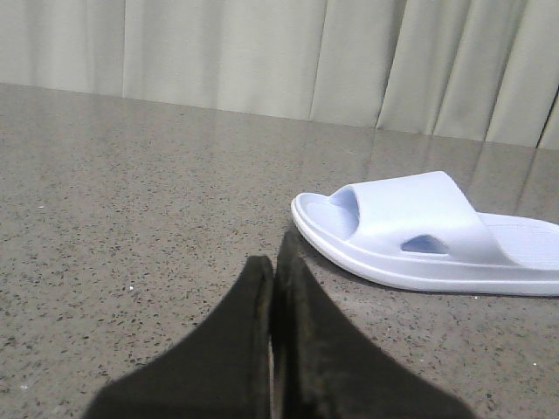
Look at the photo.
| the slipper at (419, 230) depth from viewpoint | 29.2 centimetres. |
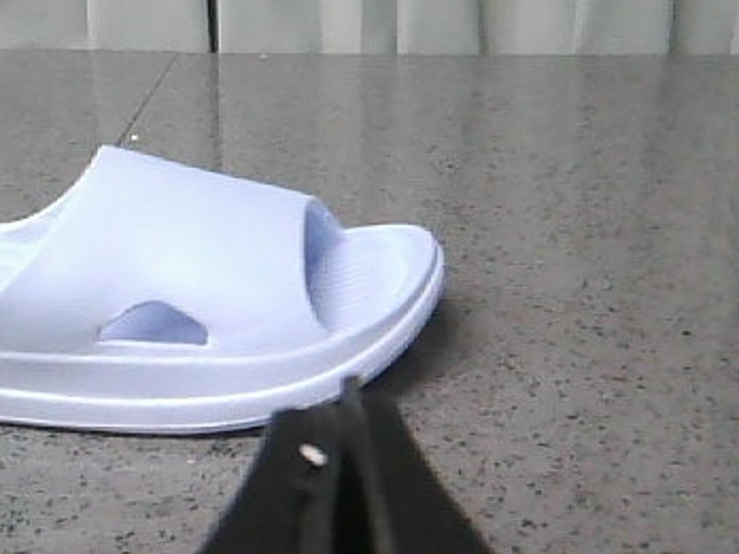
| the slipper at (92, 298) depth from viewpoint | 29.7 centimetres. |
